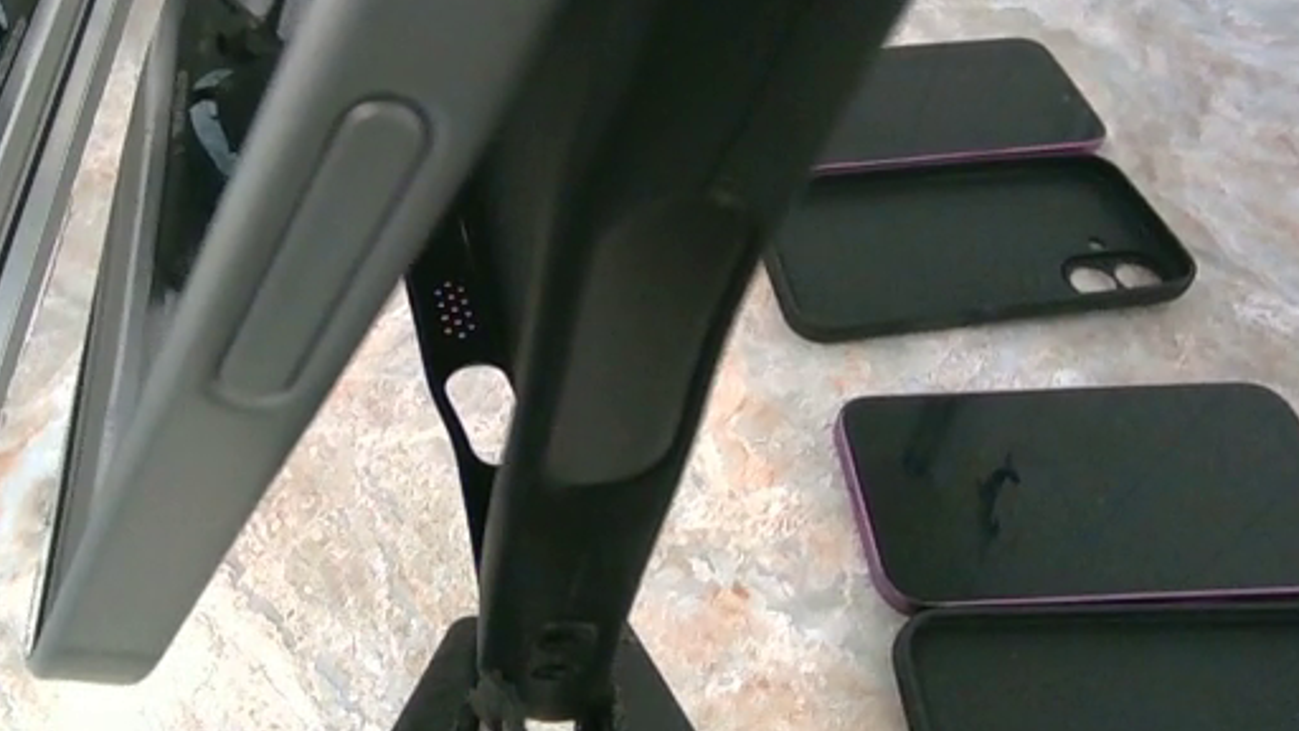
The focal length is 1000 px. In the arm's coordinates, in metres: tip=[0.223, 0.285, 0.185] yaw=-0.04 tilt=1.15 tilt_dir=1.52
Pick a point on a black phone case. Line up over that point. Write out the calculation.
Black phone case: at (929, 250)
Going straight down, the gripper lands at: (541, 669)
Error right in the picture ≈ 0.149 m
Error up in the picture ≈ 0.212 m
Picture right, in the arm's axes = (cos(yaw), sin(yaw)) = (cos(-0.04), sin(-0.04)) = (0.999, -0.040)
Picture up, in the arm's axes = (-sin(yaw), cos(yaw)) = (0.040, 0.999)
Move = error right × picture right + error up × picture up = 0.149 × (0.999, -0.040) + 0.212 × (0.040, 0.999) = (0.157, 0.206) m
Goal = tip + move = (0.223, 0.285) + (0.157, 0.206) = (0.380, 0.491) m
Length of the move = √(0.157² + 0.206²) = 0.259 m
Already lined up (within 0.02 m)? 0.259 ≥ 0.02, so no
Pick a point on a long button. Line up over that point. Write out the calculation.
Long button: at (320, 242)
Going straight down, the gripper lands at: (541, 669)
Error right in the picture ≈ -0.015 m
Error up in the picture ≈ 0.006 m
Picture right, in the arm's axes = (cos(yaw), sin(yaw)) = (cos(-0.04), sin(-0.04)) = (0.999, -0.040)
Picture up, in the arm's axes = (-sin(yaw), cos(yaw)) = (0.040, 0.999)
Move = error right × picture right + error up × picture up = -0.015 × (0.999, -0.040) + 0.006 × (0.040, 0.999) = (-0.015, 0.007) m
Goal = tip + move = (0.223, 0.285) + (-0.015, 0.007) = (0.208, 0.292) m
Length of the move = √((-0.015)² + 0.007²) = 0.017 m
Already lined up (within 0.02 m)? 0.017 < 0.02, so yes
